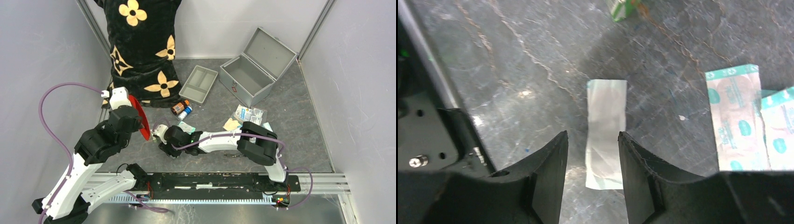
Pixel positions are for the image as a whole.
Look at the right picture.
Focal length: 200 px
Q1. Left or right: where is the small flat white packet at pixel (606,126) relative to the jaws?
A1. right

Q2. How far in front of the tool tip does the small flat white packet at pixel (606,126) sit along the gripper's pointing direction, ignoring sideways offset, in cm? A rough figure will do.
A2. 1

